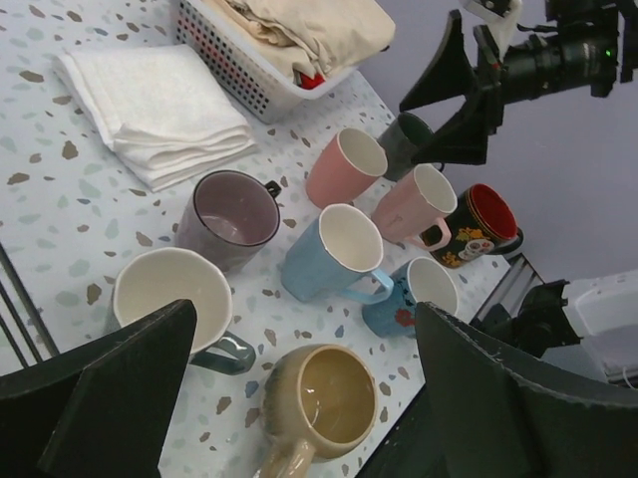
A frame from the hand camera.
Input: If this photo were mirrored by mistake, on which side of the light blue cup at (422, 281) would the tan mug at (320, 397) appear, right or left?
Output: right
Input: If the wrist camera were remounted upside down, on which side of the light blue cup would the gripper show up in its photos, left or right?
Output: right
